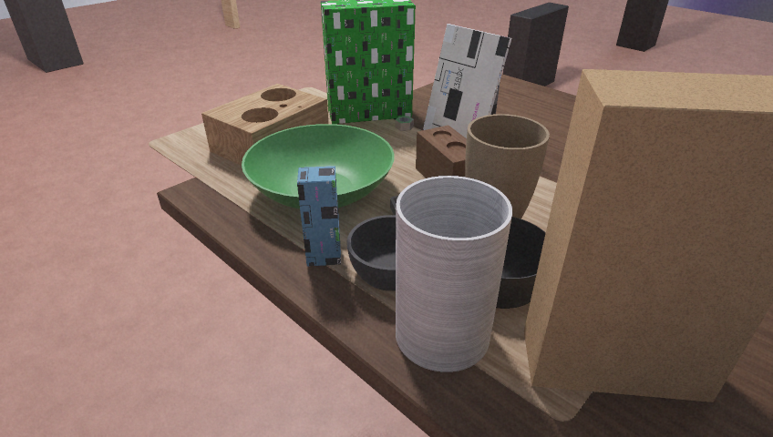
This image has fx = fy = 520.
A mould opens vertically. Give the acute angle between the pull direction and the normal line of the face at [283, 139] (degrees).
62 degrees

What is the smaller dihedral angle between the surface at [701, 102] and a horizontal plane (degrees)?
0 degrees

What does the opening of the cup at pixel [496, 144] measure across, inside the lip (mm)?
78 millimeters

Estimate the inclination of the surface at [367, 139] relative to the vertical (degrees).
28 degrees

